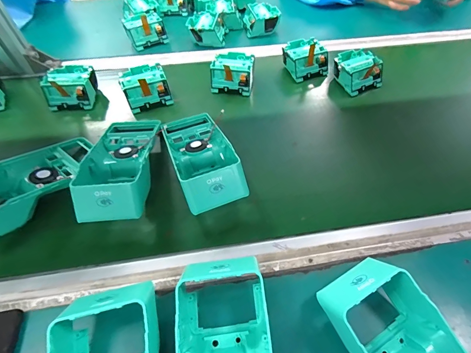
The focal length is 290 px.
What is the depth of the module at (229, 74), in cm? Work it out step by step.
Edge pixels: (210, 73), (253, 73)
Actual size ~ 8.0 cm
Apparent size = 253 - 210 = 43 px
Distance = focal length * actual size / apparent size = 290 * 8.0 / 43 = 54.0 cm
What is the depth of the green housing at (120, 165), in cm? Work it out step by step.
Edge pixels: (114, 122), (113, 221)
Actual size ~ 13.8 cm
Apparent size = sqrt((114 - 113)**2 + (221 - 122)**2) = 99 px
Distance = focal length * actual size / apparent size = 290 * 13.8 / 99 = 40.4 cm
